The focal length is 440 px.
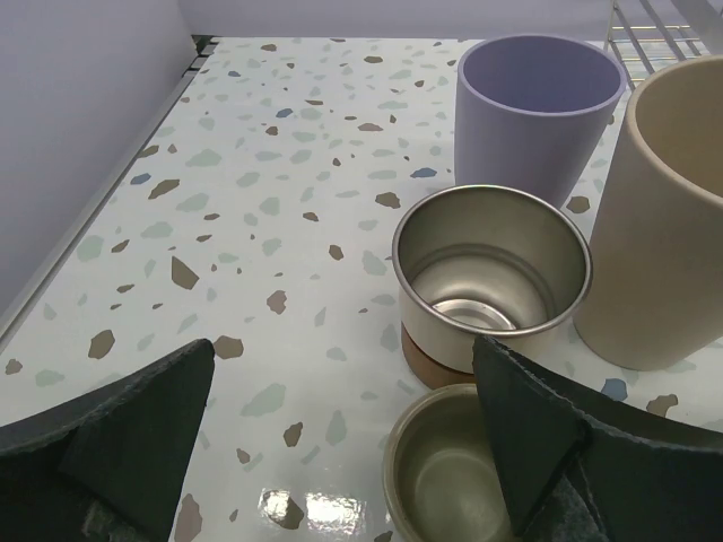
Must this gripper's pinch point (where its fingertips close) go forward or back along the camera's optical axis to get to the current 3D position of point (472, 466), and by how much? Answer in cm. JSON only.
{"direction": "forward", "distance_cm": 3.9}

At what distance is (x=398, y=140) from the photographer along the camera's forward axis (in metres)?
0.35

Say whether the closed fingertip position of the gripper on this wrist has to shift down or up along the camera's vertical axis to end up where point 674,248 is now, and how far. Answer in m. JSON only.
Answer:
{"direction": "up", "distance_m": 0.033}

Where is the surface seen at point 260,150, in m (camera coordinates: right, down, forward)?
(-0.088, -0.100, 0.357)

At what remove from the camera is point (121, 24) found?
401 mm

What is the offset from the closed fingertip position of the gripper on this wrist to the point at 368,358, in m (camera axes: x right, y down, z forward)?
(0.008, 0.021, 0.092)

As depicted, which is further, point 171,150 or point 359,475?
point 171,150

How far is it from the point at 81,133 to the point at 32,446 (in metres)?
0.38

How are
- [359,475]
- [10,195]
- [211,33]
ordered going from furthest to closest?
[211,33]
[10,195]
[359,475]

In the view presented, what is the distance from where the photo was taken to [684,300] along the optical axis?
0.16 meters

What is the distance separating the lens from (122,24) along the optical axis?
40.3 cm

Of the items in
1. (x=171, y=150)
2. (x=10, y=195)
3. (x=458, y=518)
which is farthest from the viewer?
(x=171, y=150)

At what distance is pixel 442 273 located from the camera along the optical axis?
0.23 metres

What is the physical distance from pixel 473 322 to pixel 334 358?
0.08m

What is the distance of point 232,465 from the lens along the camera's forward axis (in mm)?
209

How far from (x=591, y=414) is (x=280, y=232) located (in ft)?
0.81

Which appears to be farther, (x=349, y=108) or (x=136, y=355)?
(x=349, y=108)

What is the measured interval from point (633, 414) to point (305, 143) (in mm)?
323

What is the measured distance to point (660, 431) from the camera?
72 millimetres

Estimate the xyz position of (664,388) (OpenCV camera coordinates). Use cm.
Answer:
(15.0, 5.8, 22.0)

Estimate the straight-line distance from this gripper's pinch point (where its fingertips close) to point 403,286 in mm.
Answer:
34

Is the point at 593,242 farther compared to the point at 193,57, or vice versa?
the point at 193,57

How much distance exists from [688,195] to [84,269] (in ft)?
1.07

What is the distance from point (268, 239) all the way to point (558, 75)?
0.658ft

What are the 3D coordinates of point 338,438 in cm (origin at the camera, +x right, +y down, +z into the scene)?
(-1.5, 8.0, 21.4)

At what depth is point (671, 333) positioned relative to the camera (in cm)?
18.2

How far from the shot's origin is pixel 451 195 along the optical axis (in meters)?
0.20
